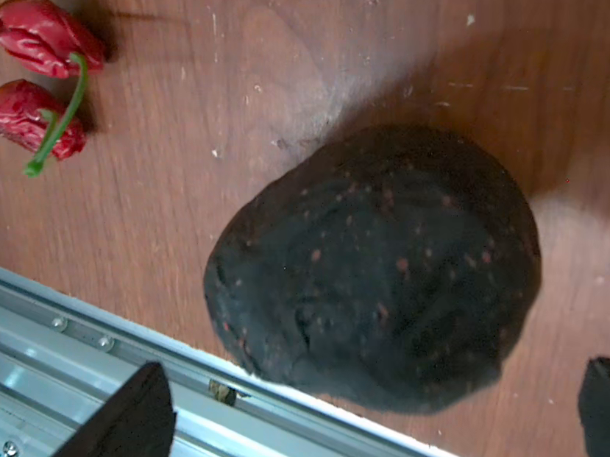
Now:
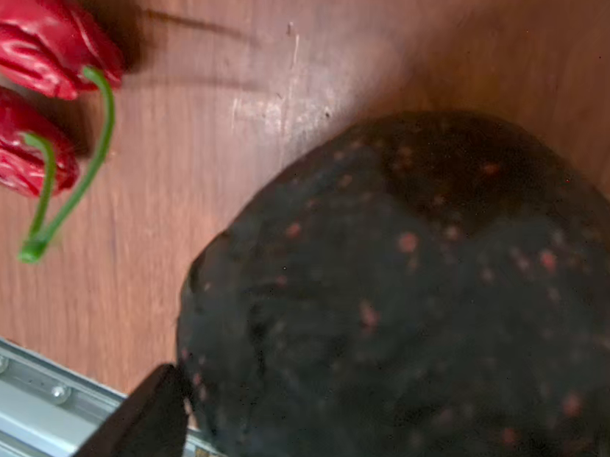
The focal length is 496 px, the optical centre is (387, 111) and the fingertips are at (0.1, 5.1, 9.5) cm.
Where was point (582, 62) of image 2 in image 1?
[398, 4]
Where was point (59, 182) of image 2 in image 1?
[70, 145]
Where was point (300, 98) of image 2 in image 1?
[223, 61]
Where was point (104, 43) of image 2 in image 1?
[88, 37]
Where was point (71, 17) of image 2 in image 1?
[60, 20]
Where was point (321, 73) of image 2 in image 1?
[233, 40]
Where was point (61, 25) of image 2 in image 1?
[54, 26]
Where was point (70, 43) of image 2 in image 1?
[61, 38]
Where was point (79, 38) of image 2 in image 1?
[66, 34]
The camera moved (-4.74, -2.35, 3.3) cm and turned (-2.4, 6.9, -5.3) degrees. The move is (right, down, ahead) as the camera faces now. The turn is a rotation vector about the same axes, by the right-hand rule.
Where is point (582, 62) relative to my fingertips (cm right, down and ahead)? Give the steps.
Match in image 1: (398, 4)
Lens distortion: small
With the camera's turn undone = (398, 4) rotated by (2.4, -6.9, 5.3) degrees = (349, -20)
Parallax in x = 349 - 582 = -233 px
Pixels from centre = 349 - 387 = -38 px
Depth = (focal length * move right - pixels from centre * move ahead) / parallax = (496 * (-4.74) - (-38) * 3.3) / (-233) = (-2351.04 - (-125.4)) / (-233) = -2225.64 / (-233) = 9.6 cm
Right of the camera = (x - centre x) * depth / focal length = (582 - 387) * 9.6 / 496 = 3.8 cm
Down from the camera = (y - centre y) * depth / focal length = (62 - 111) * 9.6 / 496 = -0.9 cm
Offset = (right, down, depth) - fingertips = (3.8, -0.9, 9.6) - (0.1, 5.1, 9.5) = (3.7, -6.0, 0.1) cm
Between the fingers? no
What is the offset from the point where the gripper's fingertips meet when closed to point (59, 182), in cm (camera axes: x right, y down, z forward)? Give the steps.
Match in image 1: (70, 145)
Lens distortion: small
With the camera's turn undone = (70, 145) rotated by (2.4, -6.9, 5.3) degrees = (-22, 91)
Parallax in y = 91 - 182 = -91 px
Pixels from centre = 91 - 111 = -20 px
Depth = (focal length * move down - pixels from centre * move ahead) / parallax = (496 * (-2.35) - (-20) * 3.3) / (-91) = (-1165.6 - (-66)) / (-91) = -1099.6 / (-91) = 12.1 cm
Right of the camera = (x - centre x) * depth / focal length = (59 - 387) * 12.1 / 496 = -8.0 cm
Down from the camera = (y - centre y) * depth / focal length = (182 - 111) * 12.1 / 496 = 1.7 cm
Offset = (right, down, depth) - fingertips = (-8.0, 1.7, 12.1) - (0.1, 5.1, 9.5) = (-8.1, -3.4, 2.6) cm
Between the fingers? no
